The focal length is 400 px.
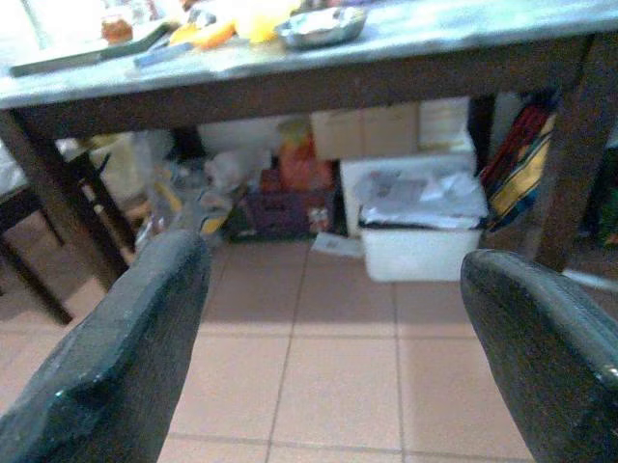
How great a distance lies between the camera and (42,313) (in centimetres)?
120.2

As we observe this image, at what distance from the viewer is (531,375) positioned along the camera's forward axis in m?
0.07

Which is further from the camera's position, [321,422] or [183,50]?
[321,422]

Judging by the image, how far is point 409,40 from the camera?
53.1cm

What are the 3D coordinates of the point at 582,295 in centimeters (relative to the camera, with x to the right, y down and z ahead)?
(4.9, 1.2, 7.1)

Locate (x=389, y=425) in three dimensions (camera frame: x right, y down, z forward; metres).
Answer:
(0.157, 0.404, 0.800)

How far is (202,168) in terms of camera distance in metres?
1.22

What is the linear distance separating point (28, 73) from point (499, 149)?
125.1 centimetres

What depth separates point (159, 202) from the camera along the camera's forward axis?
1.17m

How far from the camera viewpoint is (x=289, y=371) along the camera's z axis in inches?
36.53

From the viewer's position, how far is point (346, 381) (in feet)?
2.91

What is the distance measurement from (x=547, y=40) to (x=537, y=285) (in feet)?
1.89

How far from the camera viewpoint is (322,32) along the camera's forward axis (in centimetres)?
55.3

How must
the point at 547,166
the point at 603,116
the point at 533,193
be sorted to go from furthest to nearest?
the point at 533,193 > the point at 547,166 > the point at 603,116

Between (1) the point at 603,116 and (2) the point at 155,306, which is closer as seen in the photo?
(2) the point at 155,306

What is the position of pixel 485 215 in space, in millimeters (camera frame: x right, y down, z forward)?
(395, -31, 897)

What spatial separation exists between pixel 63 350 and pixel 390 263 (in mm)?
1012

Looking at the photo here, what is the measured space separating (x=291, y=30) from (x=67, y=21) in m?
0.99

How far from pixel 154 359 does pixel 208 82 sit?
62.1 centimetres

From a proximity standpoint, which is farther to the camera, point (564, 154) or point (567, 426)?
point (564, 154)

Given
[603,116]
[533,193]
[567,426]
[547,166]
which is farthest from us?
[533,193]

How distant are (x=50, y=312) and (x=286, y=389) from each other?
2.404ft

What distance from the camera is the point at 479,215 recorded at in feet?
2.93
